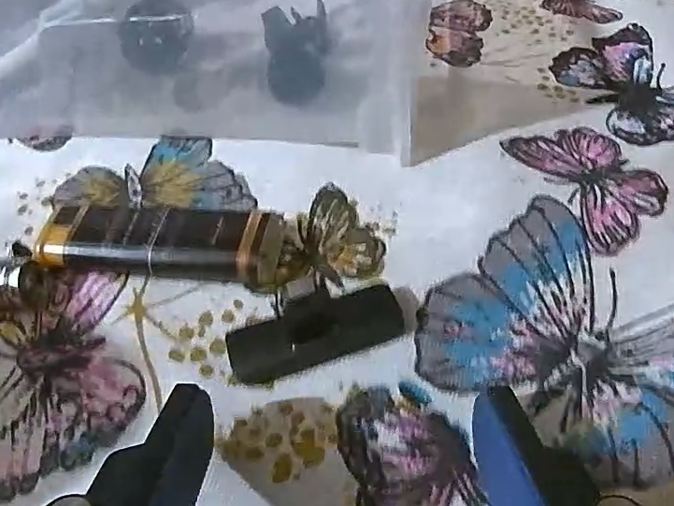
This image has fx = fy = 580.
Give the pixel coordinates of the dark brown lighter. (x=159, y=233)
